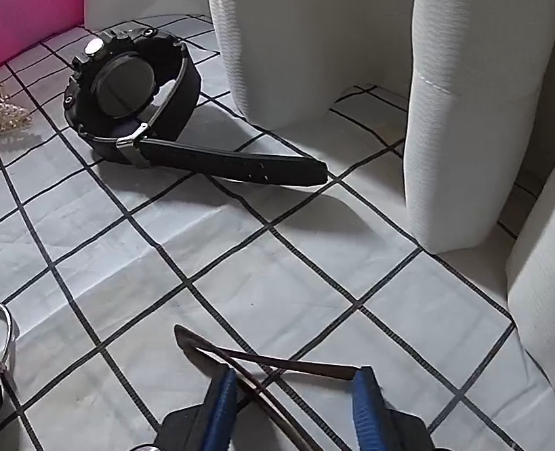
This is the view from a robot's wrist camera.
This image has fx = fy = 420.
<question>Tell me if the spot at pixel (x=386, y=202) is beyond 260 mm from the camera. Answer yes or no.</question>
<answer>no</answer>
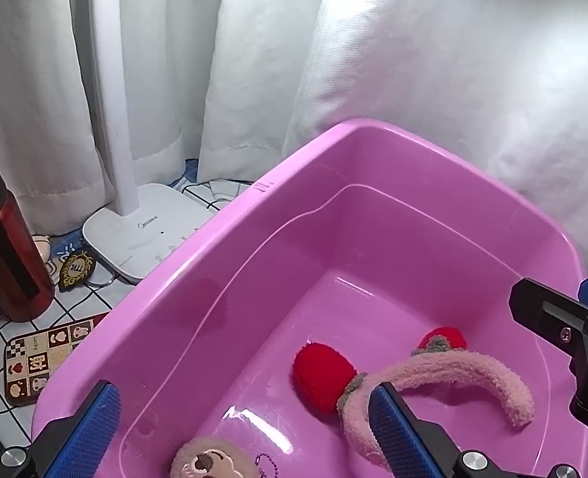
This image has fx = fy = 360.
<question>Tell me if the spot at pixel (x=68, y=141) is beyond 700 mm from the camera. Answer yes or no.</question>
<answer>no</answer>
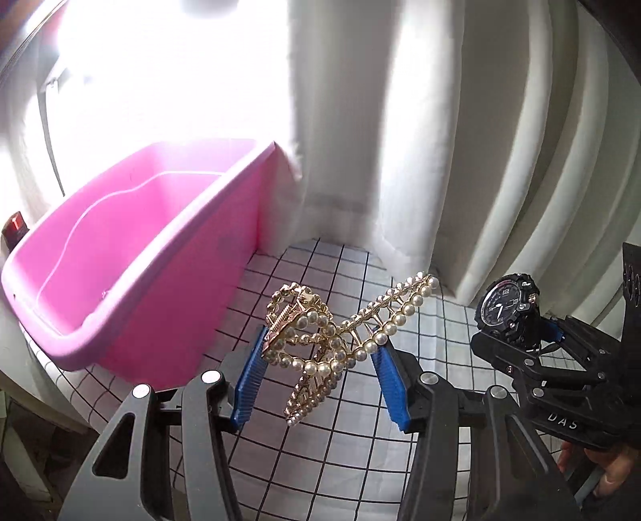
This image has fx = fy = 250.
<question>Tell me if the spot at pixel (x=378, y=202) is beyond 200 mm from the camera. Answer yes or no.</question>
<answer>yes</answer>
